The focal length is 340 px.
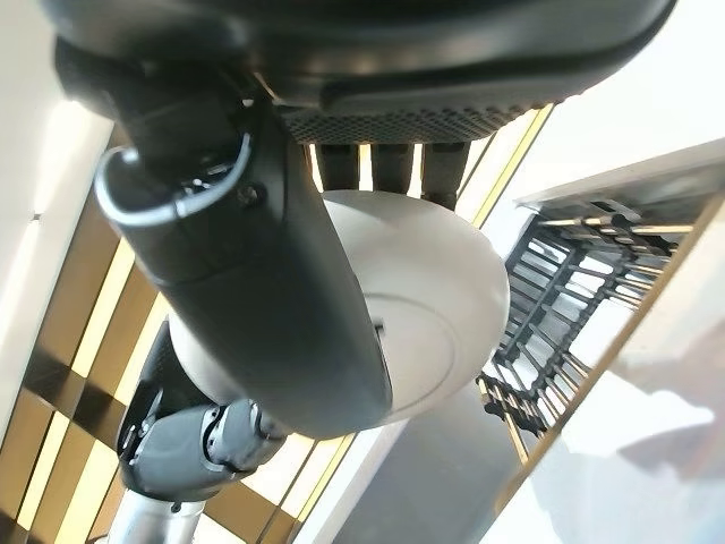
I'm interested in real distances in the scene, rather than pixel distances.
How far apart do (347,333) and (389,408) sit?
4.7cm

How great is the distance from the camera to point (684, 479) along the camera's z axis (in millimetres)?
119

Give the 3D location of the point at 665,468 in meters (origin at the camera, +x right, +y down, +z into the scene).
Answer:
(0.116, 0.070, 0.128)

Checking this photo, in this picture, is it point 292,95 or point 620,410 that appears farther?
point 620,410

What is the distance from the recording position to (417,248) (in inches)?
4.88

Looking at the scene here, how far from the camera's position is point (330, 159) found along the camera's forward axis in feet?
0.408

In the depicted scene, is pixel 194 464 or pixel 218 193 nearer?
pixel 218 193

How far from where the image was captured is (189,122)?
0.149ft

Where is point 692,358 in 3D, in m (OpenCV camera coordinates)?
(0.141, 0.031, 0.143)

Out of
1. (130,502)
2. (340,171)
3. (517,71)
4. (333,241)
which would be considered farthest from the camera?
(130,502)

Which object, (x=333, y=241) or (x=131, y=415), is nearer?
(x=333, y=241)

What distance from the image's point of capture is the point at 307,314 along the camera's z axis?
6.5cm

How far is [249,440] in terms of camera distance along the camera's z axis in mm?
159

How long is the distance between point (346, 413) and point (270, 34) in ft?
0.278

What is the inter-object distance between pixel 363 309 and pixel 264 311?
0.029 m

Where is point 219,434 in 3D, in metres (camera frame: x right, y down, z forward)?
(-0.067, 0.072, 0.166)

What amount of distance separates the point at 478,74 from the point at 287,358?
58 millimetres

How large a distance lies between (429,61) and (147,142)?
3.9 cm

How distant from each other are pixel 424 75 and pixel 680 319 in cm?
19.2

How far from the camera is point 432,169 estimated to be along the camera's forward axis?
131 mm

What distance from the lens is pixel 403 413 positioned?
15.7 cm

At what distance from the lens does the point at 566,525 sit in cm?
15.8

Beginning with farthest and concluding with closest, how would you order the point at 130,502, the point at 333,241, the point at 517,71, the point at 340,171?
the point at 130,502 → the point at 340,171 → the point at 333,241 → the point at 517,71
